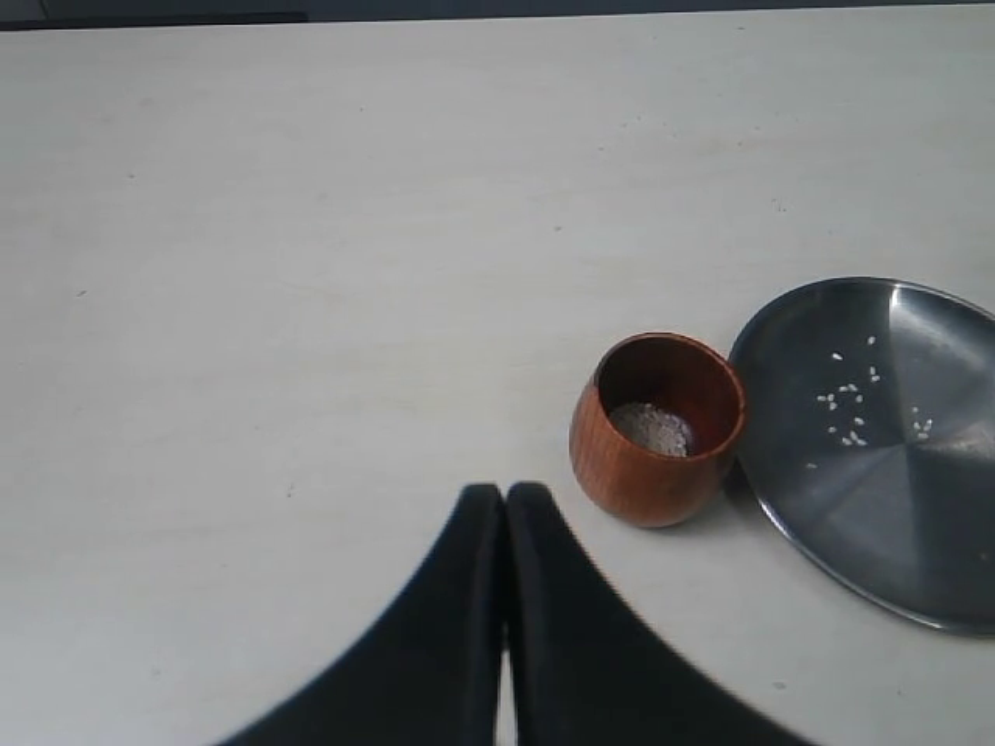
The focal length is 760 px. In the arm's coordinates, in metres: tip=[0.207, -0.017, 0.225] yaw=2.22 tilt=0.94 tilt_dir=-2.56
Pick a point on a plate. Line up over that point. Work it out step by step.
Plate: pixel (865, 372)
Where the gripper would land: (446, 732)
Gap right in the picture: about 0.233 m
Gap up in the picture: about 0.187 m
Picture right, in the arm's axes = (cos(yaw), sin(yaw)) = (cos(2.22), sin(2.22)) = (-0.605, 0.797)
Picture up, in the arm's axes = (-sin(yaw), cos(yaw)) = (-0.797, -0.605)
Move = gap right * picture right + gap up * picture up = 0.233 * (-0.605, 0.797) + 0.187 * (-0.797, -0.605) = (-0.290, 0.073) m
Goal = tip + move = (0.207, -0.017) + (-0.290, 0.073) = (-0.083, 0.056) m
Distance to move = sqrt((-0.290)^2 + 0.073^2) = 0.299 m
Lined up to begin with (within 0.02 m)? 0.299 >= 0.02, so no
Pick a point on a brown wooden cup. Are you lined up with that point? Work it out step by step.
Brown wooden cup: pixel (647, 488)
Where the gripper would land: (446, 732)
Gap right in the picture: about 0.084 m
Gap up in the picture: about 0.091 m
Picture right, in the arm's axes = (cos(yaw), sin(yaw)) = (cos(2.22), sin(2.22)) = (-0.605, 0.797)
Picture up, in the arm's axes = (-sin(yaw), cos(yaw)) = (-0.797, -0.605)
Move = gap right * picture right + gap up * picture up = 0.084 * (-0.605, 0.797) + 0.091 * (-0.797, -0.605) = (-0.123, 0.012) m
Goal = tip + move = (0.207, -0.017) + (-0.123, 0.012) = (0.084, -0.005) m
Distance to move = sqrt((-0.123)^2 + 0.012^2) = 0.124 m
Lined up (within 0.02 m)? 0.124 >= 0.02, so no
